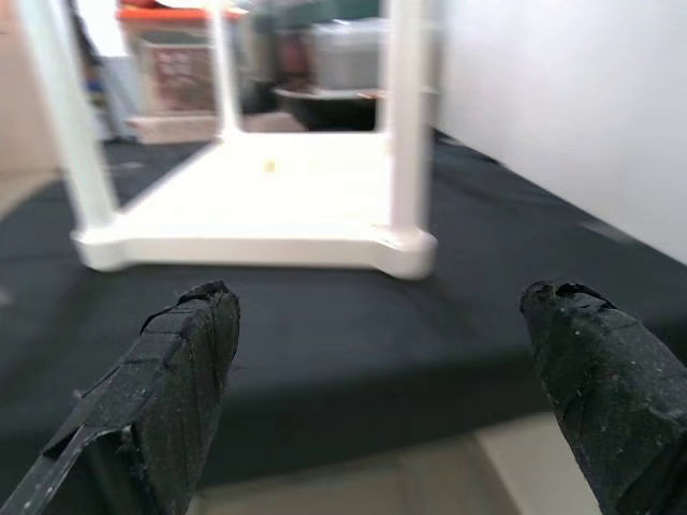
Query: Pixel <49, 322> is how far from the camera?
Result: Approximately 0.380 metres.
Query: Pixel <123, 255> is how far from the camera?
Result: Approximately 0.470 metres.
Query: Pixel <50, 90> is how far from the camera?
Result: Approximately 0.400 metres.
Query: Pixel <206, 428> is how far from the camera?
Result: Approximately 0.084 metres.
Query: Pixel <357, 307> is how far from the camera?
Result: Approximately 0.392 metres.
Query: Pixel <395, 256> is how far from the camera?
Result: Approximately 0.431 metres.
